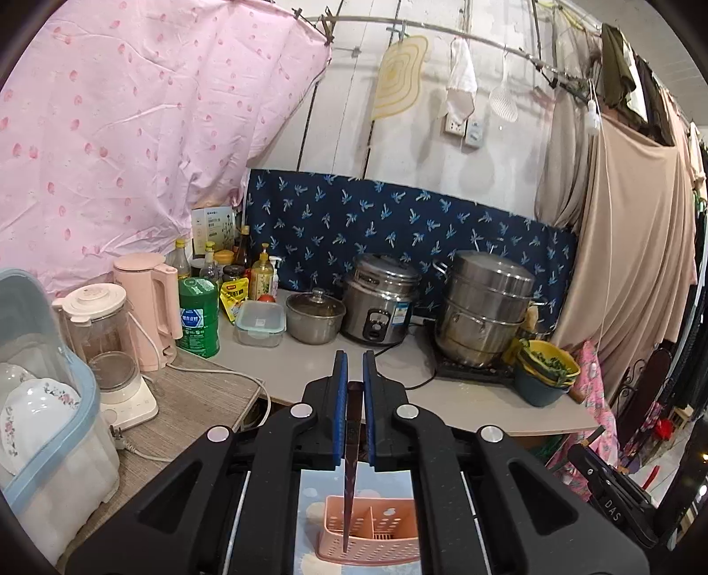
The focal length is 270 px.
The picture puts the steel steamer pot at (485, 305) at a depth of 69.3 cm.
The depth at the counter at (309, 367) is 70.5 cm.
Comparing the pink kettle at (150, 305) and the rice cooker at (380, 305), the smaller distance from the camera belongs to the pink kettle.
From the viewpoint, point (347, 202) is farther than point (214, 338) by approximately 37.6 cm.
